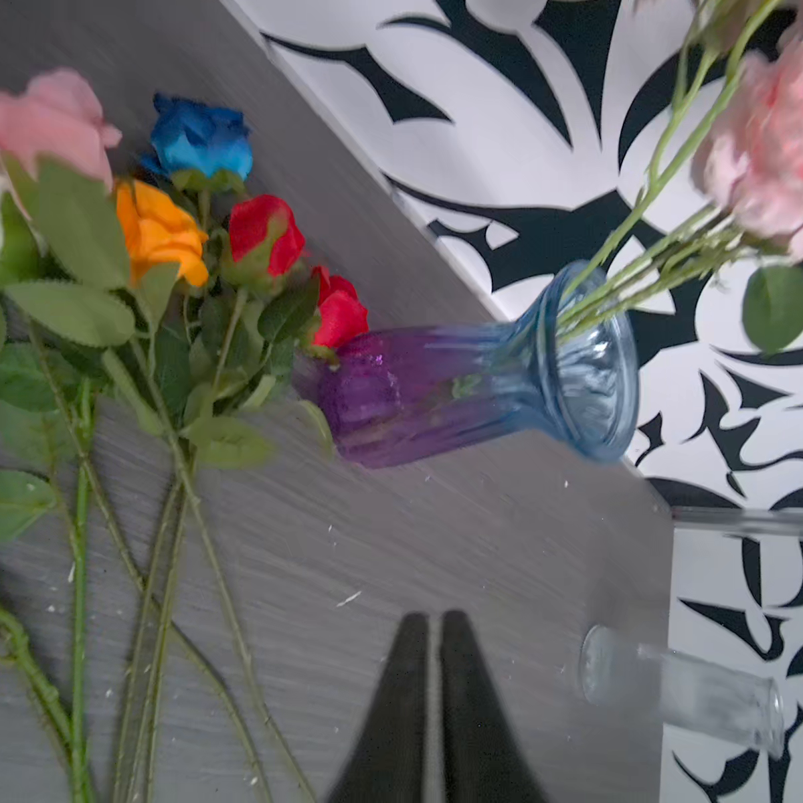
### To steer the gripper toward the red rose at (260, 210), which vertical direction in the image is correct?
up

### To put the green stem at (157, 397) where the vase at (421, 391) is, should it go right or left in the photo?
right

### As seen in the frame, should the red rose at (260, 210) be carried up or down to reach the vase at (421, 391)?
down

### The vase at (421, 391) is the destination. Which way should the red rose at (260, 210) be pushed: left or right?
right

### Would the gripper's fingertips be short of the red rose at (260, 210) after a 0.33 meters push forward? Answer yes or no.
no

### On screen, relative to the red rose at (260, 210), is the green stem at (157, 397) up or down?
down

